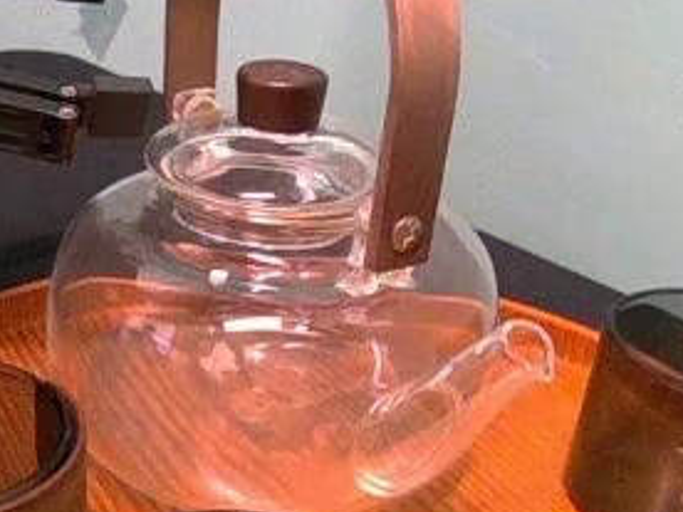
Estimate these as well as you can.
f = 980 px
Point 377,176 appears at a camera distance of 25 cm.
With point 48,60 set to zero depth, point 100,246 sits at -52 cm.
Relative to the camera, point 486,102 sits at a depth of 53 cm.
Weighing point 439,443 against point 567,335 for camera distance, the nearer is point 439,443.
